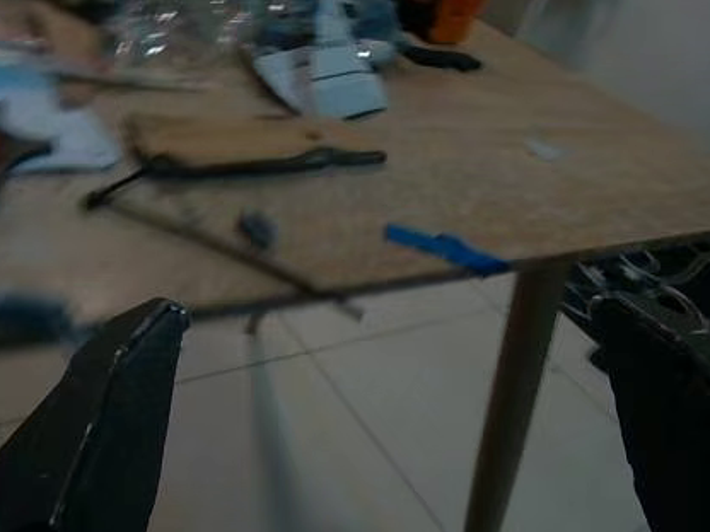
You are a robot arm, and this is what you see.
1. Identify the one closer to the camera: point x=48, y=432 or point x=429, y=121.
point x=48, y=432
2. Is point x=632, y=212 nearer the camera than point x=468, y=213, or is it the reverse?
point x=468, y=213
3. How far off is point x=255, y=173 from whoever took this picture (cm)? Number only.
37.1
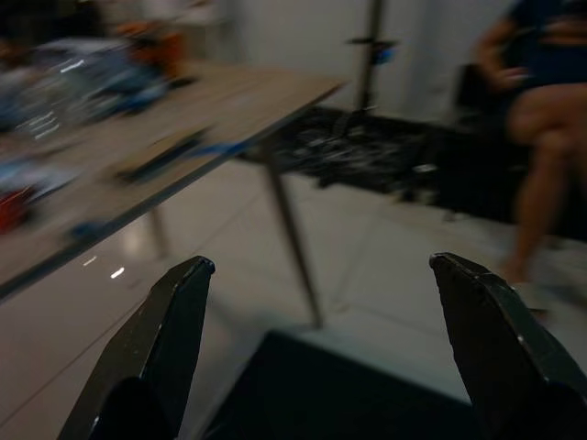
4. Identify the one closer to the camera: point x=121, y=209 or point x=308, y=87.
point x=121, y=209
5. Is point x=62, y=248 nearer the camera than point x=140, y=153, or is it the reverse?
point x=62, y=248
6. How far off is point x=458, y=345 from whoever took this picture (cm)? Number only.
9.3
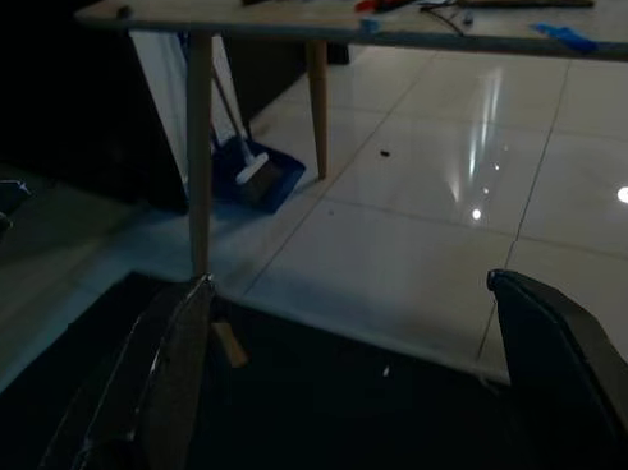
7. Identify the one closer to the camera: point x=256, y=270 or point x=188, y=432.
point x=188, y=432
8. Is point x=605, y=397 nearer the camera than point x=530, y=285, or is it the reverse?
point x=605, y=397
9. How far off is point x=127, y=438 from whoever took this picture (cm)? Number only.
6.6
